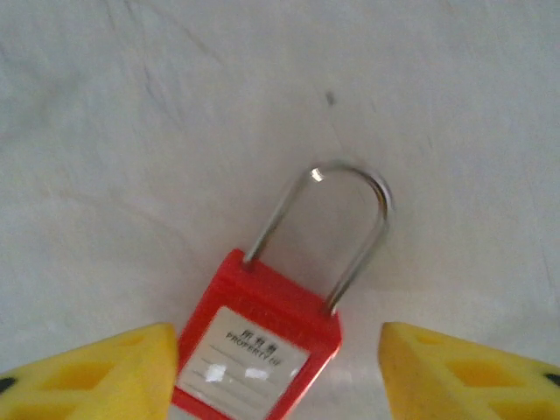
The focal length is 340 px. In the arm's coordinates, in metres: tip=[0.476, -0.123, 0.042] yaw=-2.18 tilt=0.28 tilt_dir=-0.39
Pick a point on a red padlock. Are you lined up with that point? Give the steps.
Red padlock: pixel (255, 346)
Where the gripper would land: (278, 332)
Gap right in the picture ≈ -0.007 m
Gap up in the picture ≈ -0.005 m
Picture right, in the arm's axes = (cos(yaw), sin(yaw)) = (cos(-2.18), sin(-2.18)) = (-0.572, -0.820)
Picture up, in the arm's axes = (-sin(yaw), cos(yaw)) = (0.820, -0.572)
Move = gap right × picture right + gap up × picture up = -0.007 × (-0.572, -0.820) + (-0.005) × (0.820, -0.572) = (0.000, 0.009) m
Target = tip + move = (0.476, -0.123) + (0.000, 0.009) = (0.476, -0.114) m
Distance to move = √(0.000² + 0.009²) = 0.009 m
Lined up (within 0.02 m)? 0.009 < 0.02, so yes
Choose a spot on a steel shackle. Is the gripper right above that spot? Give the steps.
Steel shackle: pixel (355, 224)
Where the gripper would land: (278, 332)
Gap right in the picture ≈ 0.022 m
Gap up in the picture ≈ 0.029 m
Picture right, in the arm's axes = (cos(yaw), sin(yaw)) = (cos(-2.18), sin(-2.18)) = (-0.572, -0.820)
Picture up, in the arm's axes = (-sin(yaw), cos(yaw)) = (0.820, -0.572)
Move = gap right × picture right + gap up × picture up = 0.022 × (-0.572, -0.820) + 0.029 × (0.820, -0.572) = (0.011, -0.035) m
Target = tip + move = (0.476, -0.123) + (0.011, -0.035) = (0.487, -0.158) m
Distance to move = √(0.011² + (-0.035)²) = 0.037 m
Lined up (within 0.02 m)? 0.037 ≥ 0.02, so no
